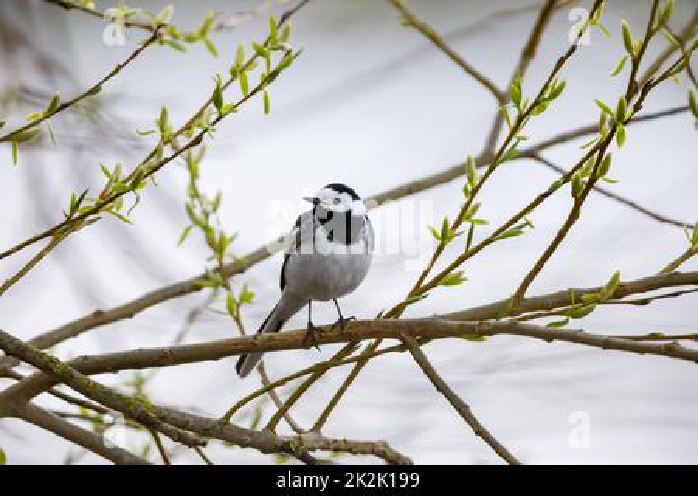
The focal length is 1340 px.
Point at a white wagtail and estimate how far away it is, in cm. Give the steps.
Pixel: (320, 261)
Endpoints: (244, 375), (357, 196)
Size in the image = sqrt((357 - 244)^2 + (375 - 196)^2) = 212 px
Actual size: about 14.5 cm
Distance from the camera = focal length * actual size / size in the image = 1340 * 14.5 / 212 = 91.7 cm
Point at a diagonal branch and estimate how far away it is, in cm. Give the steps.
Pixel: (618, 197)
Endpoints: (532, 157), (692, 227)
Size in the image = sqrt((692 - 532)^2 + (227 - 157)^2) = 175 px
Actual size: about 10.0 cm
Distance from the camera = focal length * actual size / size in the image = 1340 * 10.0 / 175 = 76.6 cm
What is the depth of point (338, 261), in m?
0.882
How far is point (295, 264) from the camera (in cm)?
92.2
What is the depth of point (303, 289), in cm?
91.6
